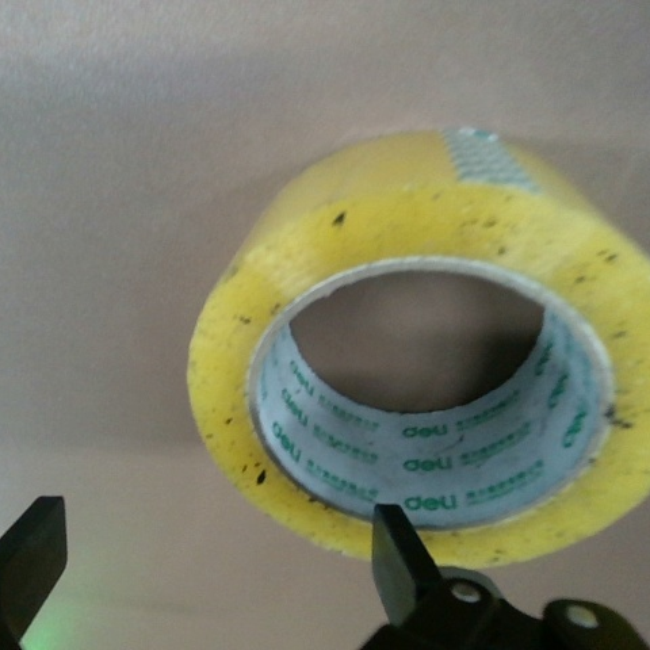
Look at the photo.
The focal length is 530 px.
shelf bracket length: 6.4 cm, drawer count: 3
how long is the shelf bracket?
the shelf bracket is 6.4 cm long.
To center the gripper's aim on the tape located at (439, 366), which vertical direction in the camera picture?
Up.
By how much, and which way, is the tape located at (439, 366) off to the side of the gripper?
Right 0.070 meters.
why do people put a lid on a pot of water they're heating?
it keeps the heat in so the water boils faster.
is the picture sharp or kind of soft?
it's a bit soft and grainy, with dull lighting.
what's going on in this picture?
a roll of yellowish tape with a pale, green-printed core sits on a plain brownish surface, with black gripper fingers at the bottom edge.
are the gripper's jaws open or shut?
they're open, with a wide gap between the two black fingers.
